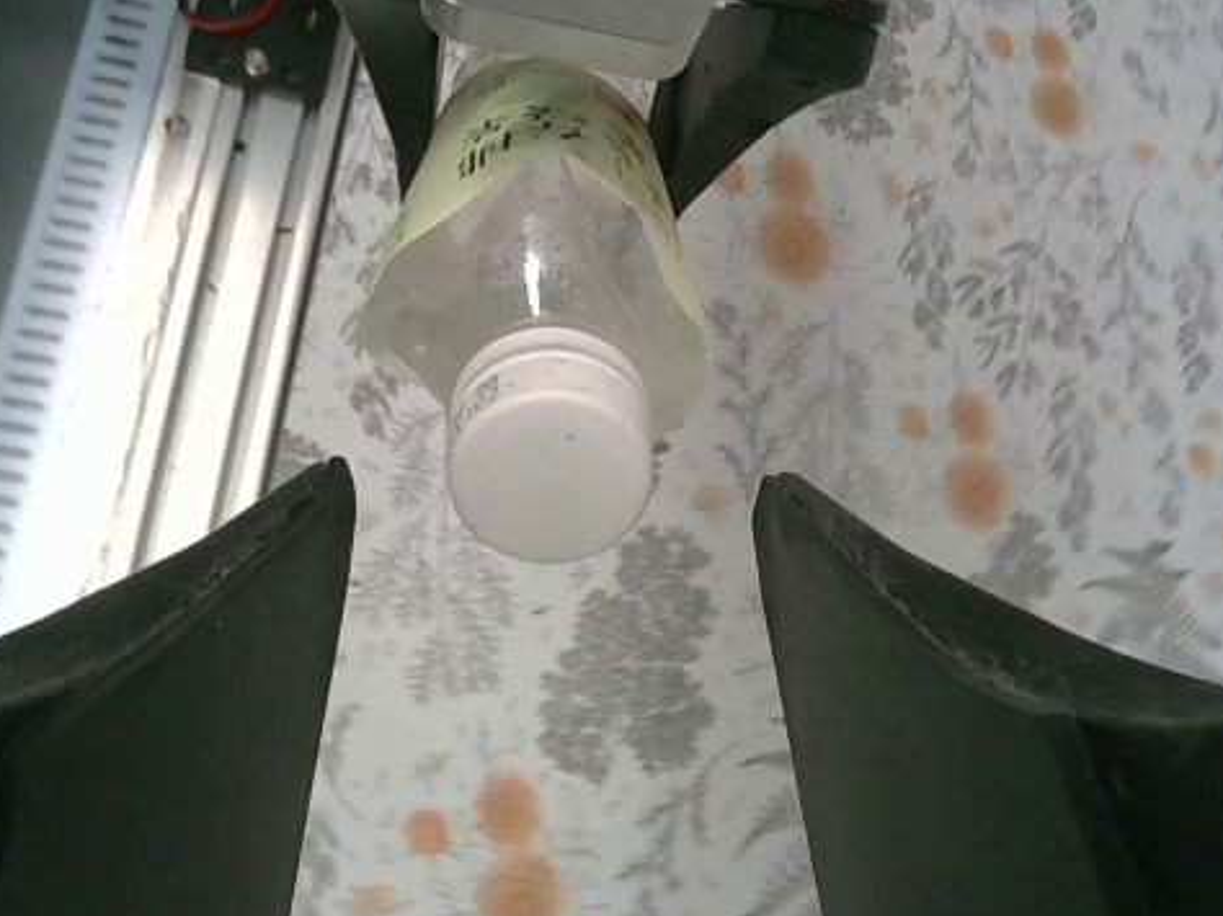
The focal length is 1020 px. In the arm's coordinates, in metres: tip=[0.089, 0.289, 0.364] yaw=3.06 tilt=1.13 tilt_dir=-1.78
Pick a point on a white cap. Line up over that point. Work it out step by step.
White cap: at (553, 452)
Going straight down, the gripper lands at: (553, 492)
Offset right in the image ≈ -0.002 m
Offset up in the image ≈ 0.005 m
Image right, in the arm's axes = (cos(yaw), sin(yaw)) = (cos(3.06), sin(3.06)) = (-0.997, 0.082)
Image up, in the arm's axes = (-sin(yaw), cos(yaw)) = (-0.082, -0.997)
Move = offset right × image right + offset up × image up = -0.002 × (-0.997, 0.082) + 0.005 × (-0.082, -0.997) = (0.002, -0.005) m
New position = tip + move = (0.089, 0.289) + (0.002, -0.005) = (0.091, 0.284) m
Length of the move = √(0.002² + (-0.005)²) = 0.005 m
Lined up before the move (within 0.02 m)? 0.005 < 0.02, so yes
